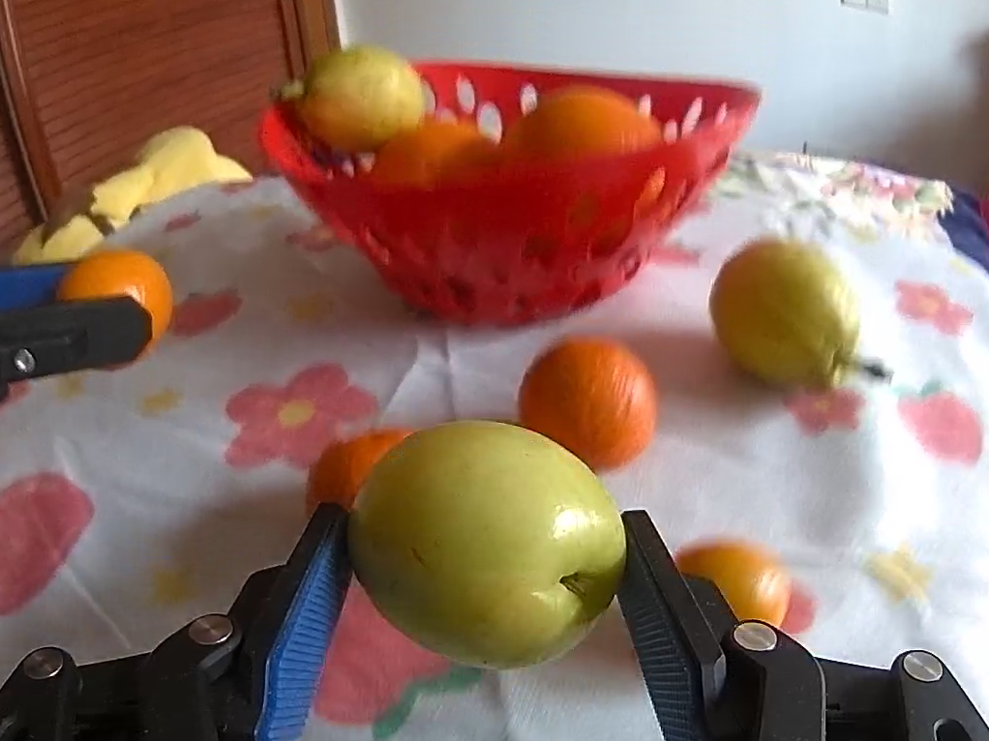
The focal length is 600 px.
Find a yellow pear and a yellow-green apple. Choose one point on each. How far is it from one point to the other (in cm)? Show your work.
Yellow pear: pixel (782, 313), depth ≈ 20.0 cm
Yellow-green apple: pixel (486, 544), depth ≈ 9.5 cm
Gap across the image ≈ 12.0 cm
Depth gap = 20.0 − 9.5 = 10.5 cm
Total distance = √(gap across the image² + depth gap²) = √(12.0² + 10.5²) = 15.9 cm
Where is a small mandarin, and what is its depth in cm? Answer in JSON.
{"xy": [739, 580], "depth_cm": 13.1}
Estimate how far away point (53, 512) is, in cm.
19.6
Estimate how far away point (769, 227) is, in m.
0.344
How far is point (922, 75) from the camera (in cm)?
140.5
